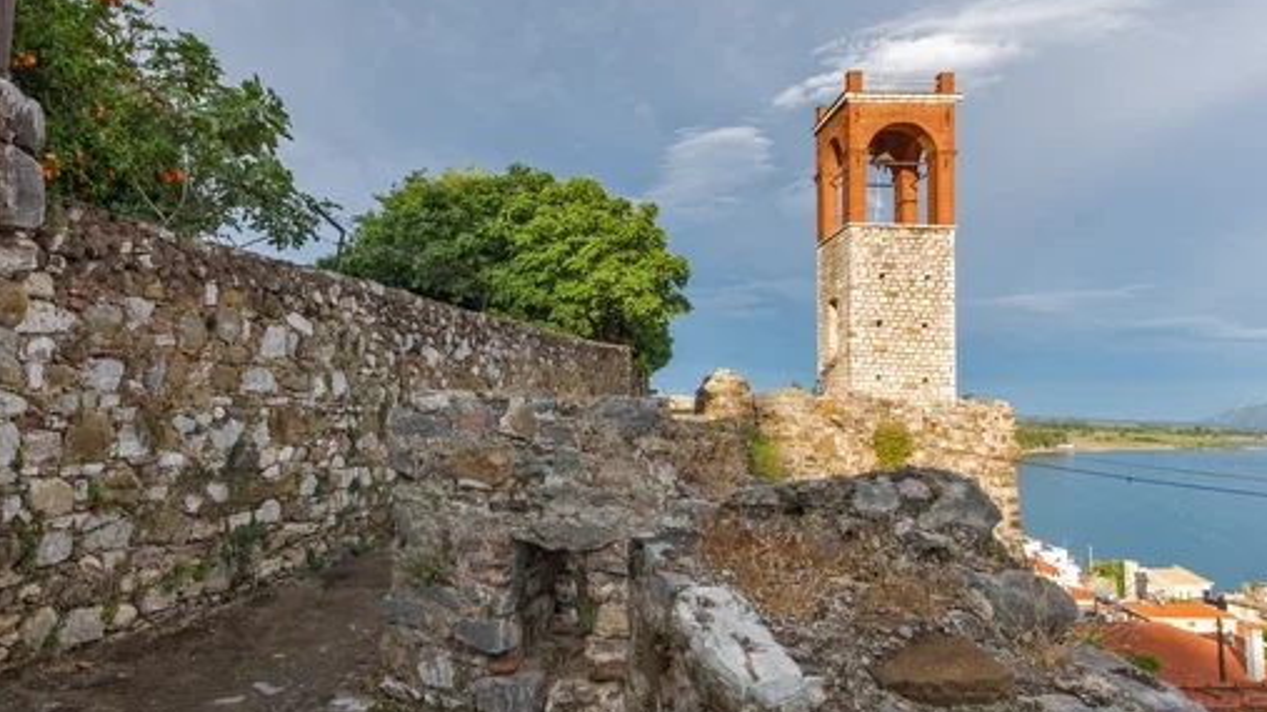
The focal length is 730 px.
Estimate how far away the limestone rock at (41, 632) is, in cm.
364.5
